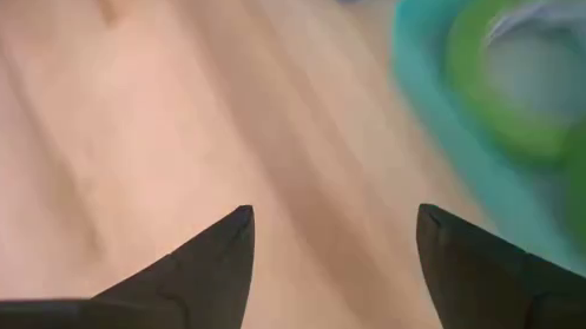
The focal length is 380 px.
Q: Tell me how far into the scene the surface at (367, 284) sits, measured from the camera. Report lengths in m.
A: 0.232 meters
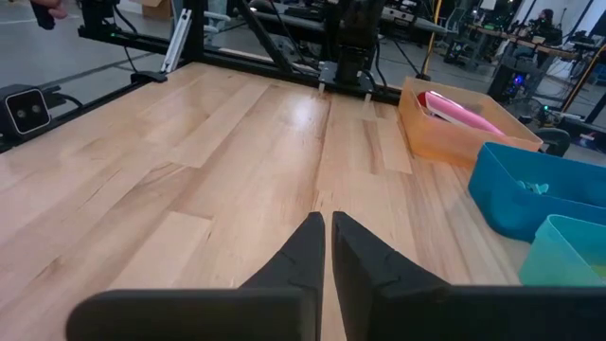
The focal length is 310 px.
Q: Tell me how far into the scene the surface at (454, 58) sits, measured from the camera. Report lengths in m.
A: 5.103 meters
